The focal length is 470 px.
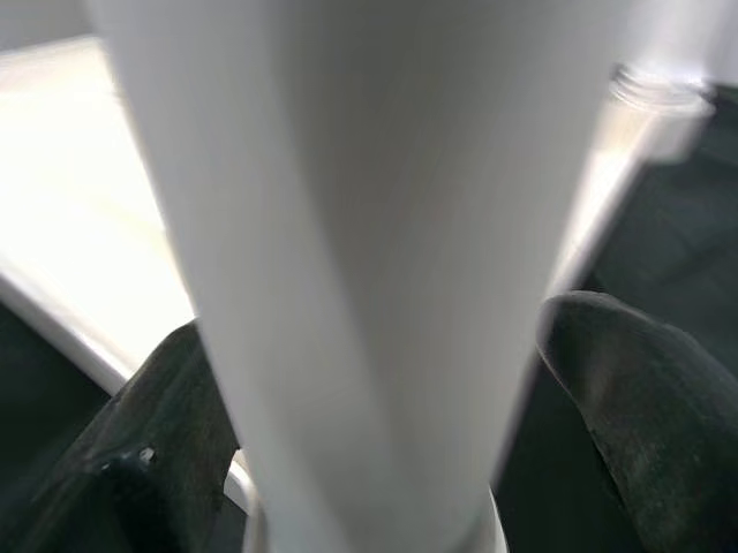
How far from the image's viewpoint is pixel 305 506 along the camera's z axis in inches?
2.65

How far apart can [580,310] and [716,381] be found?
23 millimetres

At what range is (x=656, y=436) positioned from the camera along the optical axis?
66mm

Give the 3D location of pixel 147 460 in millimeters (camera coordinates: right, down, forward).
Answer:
(-28, 24, 58)

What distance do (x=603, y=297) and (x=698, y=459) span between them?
0.110 feet

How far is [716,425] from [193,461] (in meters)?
0.069

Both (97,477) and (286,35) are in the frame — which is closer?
(97,477)

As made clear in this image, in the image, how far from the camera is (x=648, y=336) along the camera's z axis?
71 millimetres

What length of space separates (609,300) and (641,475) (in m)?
0.029

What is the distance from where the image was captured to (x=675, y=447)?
0.063 m

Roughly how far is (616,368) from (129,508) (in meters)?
0.072

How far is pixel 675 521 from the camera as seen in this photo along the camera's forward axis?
2.47 inches

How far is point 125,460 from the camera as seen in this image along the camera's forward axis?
5.7 centimetres

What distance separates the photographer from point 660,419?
2.60 inches

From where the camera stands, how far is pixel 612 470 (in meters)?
0.078

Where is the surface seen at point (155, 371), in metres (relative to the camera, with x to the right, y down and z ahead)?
(-0.031, 0.015, 0.068)

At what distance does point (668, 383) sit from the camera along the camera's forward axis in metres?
0.065

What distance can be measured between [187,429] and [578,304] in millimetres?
67

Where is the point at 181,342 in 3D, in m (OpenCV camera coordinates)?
(-0.029, 0.011, 0.072)
